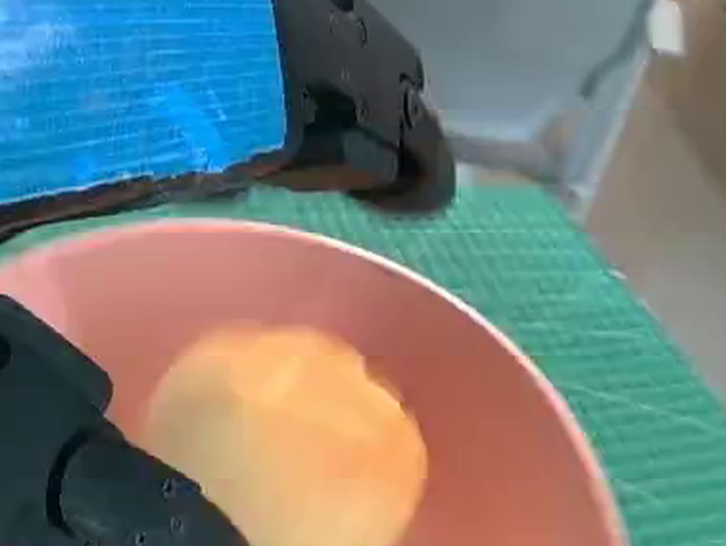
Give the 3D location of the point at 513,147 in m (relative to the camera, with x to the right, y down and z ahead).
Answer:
(0.222, -0.187, 1.157)

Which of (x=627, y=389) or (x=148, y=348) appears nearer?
(x=148, y=348)

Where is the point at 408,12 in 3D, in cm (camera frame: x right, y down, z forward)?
(5.9, -35.5, 105.1)

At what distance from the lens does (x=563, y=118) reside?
1.125 metres

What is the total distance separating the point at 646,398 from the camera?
376 millimetres

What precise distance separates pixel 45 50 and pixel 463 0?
3.410 ft

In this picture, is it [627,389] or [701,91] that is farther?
[701,91]

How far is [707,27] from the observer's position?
3190mm

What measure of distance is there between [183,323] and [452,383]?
0.094 m

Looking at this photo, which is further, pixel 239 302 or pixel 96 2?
pixel 239 302

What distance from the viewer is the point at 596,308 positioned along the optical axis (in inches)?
16.66

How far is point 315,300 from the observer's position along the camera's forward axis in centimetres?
25.8

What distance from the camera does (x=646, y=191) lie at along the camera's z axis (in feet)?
6.914

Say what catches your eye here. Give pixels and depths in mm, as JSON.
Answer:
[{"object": "pink wall", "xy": [523, 466], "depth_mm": 230}]

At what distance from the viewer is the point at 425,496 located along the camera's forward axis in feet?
0.829

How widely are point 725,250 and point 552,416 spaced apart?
1.915 m

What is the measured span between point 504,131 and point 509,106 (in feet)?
0.132

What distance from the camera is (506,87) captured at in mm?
1098
